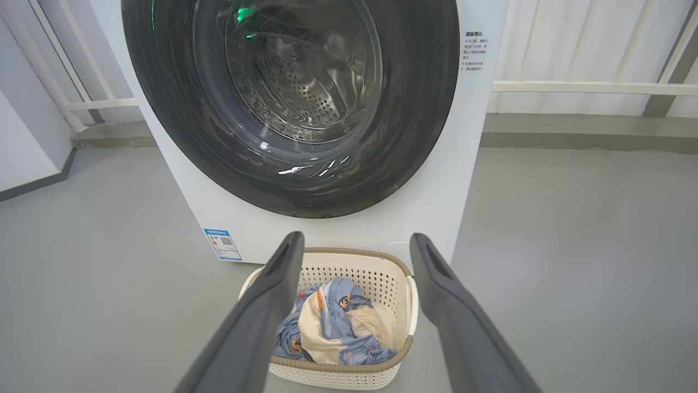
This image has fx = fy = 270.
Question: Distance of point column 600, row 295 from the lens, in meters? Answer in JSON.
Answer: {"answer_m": 0.576}

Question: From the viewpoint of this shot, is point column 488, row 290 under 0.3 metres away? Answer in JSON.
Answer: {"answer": false}

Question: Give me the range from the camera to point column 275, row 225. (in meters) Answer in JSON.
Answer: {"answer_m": 0.596}

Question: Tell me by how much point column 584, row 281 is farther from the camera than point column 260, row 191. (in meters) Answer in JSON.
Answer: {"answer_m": 0.109}

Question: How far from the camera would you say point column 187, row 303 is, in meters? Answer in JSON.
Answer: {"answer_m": 0.647}

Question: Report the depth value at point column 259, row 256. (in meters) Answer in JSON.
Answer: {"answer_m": 0.673}

